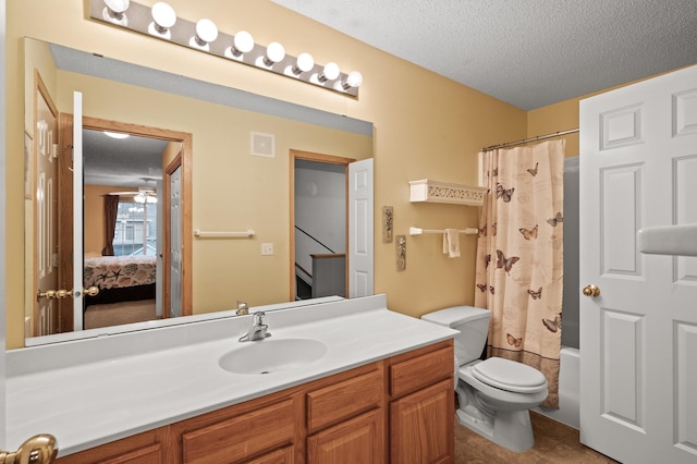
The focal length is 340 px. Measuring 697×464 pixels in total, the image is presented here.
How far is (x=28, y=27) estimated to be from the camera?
3.92 ft

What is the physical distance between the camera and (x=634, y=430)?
1736 millimetres

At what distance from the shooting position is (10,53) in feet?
3.71

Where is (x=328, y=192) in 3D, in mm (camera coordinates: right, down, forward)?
(-113, -223, 1919)

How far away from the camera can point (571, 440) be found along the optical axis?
2.00 metres

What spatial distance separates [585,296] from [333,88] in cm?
182

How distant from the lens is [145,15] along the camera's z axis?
1.38 metres

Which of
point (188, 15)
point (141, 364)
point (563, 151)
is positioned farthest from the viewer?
point (563, 151)

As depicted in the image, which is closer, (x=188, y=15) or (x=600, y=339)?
(x=188, y=15)

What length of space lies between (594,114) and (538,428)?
1.90m

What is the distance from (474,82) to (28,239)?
270 cm

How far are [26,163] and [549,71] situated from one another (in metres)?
2.86

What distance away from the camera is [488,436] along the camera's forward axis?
203cm

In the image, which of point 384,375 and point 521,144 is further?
point 521,144

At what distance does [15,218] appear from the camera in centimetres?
114

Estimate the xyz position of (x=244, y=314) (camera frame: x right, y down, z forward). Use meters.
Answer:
(-0.48, 0.38, 1.58)

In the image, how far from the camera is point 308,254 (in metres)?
1.85

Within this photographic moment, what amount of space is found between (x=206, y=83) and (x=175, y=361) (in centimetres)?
117

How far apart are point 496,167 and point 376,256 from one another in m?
1.25

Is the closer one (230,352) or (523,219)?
(230,352)

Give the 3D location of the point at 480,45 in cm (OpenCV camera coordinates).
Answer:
(79, -111, 203)

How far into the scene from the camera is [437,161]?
96.2 inches

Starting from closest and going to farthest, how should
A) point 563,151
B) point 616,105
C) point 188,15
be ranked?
point 188,15 < point 616,105 < point 563,151
